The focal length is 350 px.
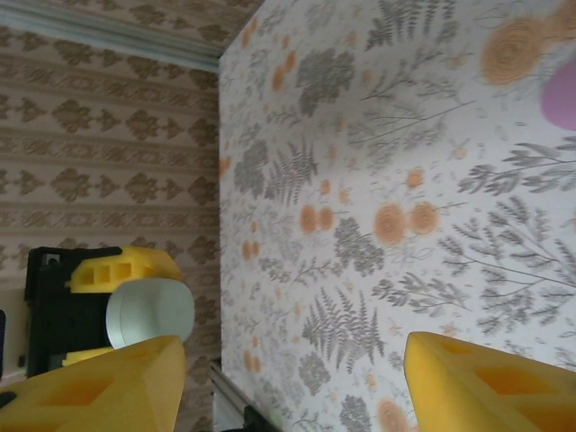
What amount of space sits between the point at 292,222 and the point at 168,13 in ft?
1.71

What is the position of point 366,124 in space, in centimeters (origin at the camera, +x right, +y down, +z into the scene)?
(8.3, -9.9, 38.1)

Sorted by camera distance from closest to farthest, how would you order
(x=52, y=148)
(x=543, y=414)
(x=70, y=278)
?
(x=543, y=414)
(x=70, y=278)
(x=52, y=148)

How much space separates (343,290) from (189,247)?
1.670 feet

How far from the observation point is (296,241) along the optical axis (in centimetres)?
50.5

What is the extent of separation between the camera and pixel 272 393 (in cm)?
56.5

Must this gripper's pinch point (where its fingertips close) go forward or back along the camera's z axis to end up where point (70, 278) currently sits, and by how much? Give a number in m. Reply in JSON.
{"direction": "forward", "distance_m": 0.119}

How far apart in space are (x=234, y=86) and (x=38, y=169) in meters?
0.42

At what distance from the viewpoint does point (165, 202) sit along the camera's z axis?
0.80m

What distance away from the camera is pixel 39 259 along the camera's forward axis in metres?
0.23

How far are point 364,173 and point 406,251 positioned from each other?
99 millimetres

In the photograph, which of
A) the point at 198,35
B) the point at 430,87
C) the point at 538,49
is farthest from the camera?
the point at 198,35

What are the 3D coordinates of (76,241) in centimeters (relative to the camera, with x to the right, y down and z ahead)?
(-43.7, 5.3, 71.0)

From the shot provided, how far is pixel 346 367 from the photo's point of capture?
16.00 inches

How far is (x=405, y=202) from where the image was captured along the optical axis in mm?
334

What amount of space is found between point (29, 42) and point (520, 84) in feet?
2.76

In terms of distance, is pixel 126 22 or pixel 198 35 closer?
pixel 126 22

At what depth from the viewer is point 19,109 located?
670 millimetres

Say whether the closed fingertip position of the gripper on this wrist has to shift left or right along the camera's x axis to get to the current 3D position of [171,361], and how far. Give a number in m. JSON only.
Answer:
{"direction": "left", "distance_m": 0.030}

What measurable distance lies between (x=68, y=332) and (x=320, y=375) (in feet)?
1.07

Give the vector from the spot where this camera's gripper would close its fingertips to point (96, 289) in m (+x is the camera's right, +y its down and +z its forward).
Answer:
(-0.118, 0.009, 0.116)

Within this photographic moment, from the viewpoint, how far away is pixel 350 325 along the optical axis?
401 millimetres

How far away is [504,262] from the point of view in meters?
0.25

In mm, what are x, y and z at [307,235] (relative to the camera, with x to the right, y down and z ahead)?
(23, 27, 481)

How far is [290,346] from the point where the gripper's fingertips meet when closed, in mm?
453

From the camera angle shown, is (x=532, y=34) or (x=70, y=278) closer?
(x=70, y=278)
